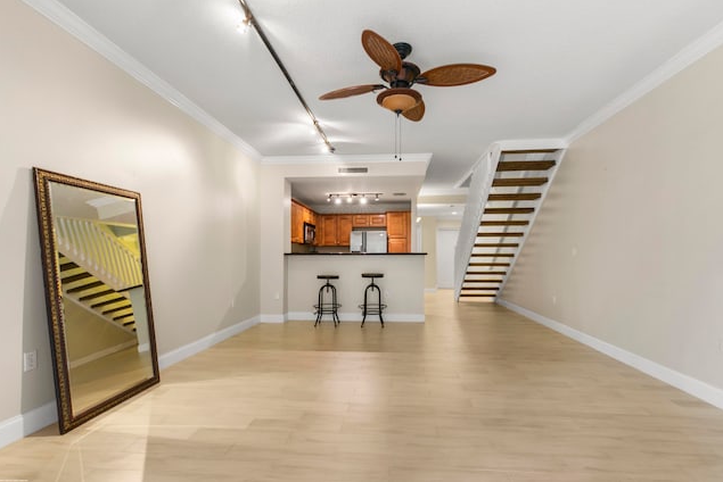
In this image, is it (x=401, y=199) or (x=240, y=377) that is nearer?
(x=240, y=377)

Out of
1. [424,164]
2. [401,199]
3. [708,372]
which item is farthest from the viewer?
[401,199]

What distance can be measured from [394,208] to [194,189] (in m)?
5.80

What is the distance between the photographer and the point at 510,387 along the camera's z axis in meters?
2.87

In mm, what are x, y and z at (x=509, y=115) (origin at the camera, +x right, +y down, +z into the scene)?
(1728, -1470, 3987)

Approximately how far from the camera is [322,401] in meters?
2.58

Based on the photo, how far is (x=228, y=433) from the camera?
2119 millimetres

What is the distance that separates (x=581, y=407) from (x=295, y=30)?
11.3 ft

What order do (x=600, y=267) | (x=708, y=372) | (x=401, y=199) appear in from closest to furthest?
(x=708, y=372) < (x=600, y=267) < (x=401, y=199)

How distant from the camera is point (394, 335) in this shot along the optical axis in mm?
4698

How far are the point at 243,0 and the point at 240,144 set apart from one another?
2.91 m

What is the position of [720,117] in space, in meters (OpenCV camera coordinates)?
(2.64, -0.91, 2.52)

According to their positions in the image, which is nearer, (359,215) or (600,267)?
(600,267)

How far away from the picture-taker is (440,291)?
1066 centimetres

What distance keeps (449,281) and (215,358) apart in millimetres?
9139

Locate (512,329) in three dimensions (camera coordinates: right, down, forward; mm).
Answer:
(2296, 1339, 5183)

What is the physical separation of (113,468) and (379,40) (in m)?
2.79

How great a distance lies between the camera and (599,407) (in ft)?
8.18

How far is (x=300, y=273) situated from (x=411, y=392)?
3.52 m

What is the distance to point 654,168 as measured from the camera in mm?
3149

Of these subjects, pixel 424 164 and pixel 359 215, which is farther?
pixel 359 215

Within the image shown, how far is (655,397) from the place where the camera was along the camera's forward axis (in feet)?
8.75

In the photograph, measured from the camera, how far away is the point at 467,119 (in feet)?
13.5
